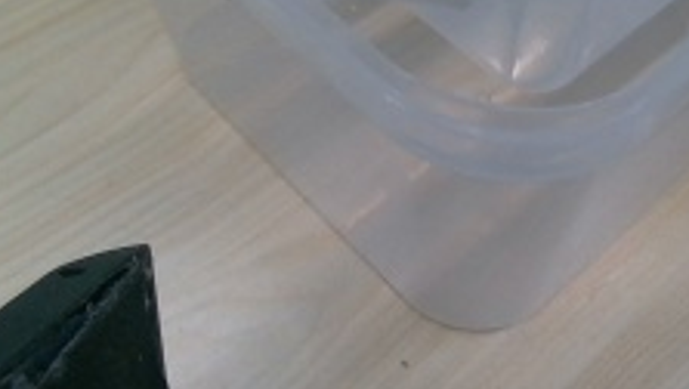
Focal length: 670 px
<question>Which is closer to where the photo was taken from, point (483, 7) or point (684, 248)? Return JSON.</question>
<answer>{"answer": "point (684, 248)"}</answer>
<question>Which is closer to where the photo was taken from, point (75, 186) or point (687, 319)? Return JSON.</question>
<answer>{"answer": "point (687, 319)"}</answer>
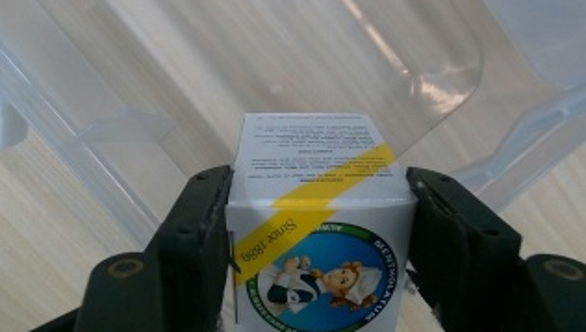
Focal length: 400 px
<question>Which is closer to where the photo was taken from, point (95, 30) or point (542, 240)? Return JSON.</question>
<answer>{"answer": "point (95, 30)"}</answer>
